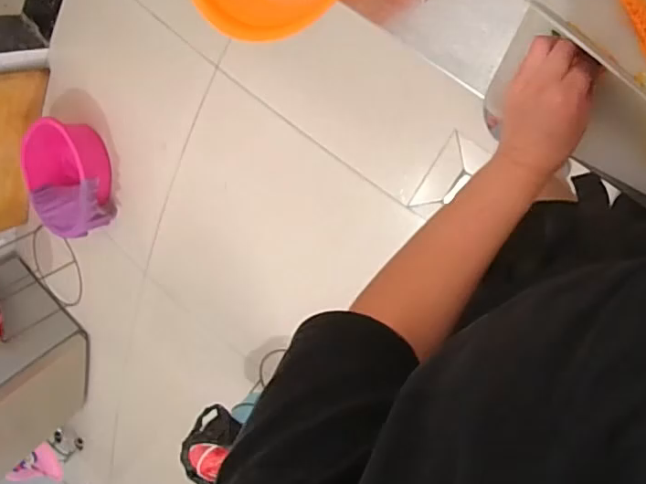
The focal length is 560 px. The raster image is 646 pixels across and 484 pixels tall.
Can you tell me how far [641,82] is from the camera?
1.461 ft

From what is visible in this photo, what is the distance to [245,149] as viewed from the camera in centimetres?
168.1

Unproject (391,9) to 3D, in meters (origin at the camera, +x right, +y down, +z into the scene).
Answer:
(0.063, -0.250, 0.572)

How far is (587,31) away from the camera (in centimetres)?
45.7

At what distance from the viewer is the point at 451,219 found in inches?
17.53

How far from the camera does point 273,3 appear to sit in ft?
1.778

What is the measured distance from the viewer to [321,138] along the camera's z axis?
157.0cm

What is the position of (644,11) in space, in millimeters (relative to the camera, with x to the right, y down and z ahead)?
(291, -219, 430)

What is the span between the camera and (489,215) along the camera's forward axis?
44.4cm

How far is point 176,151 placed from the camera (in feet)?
5.863

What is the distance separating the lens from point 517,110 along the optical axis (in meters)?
0.449

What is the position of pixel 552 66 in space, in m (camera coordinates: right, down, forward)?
(0.190, -0.149, 0.429)
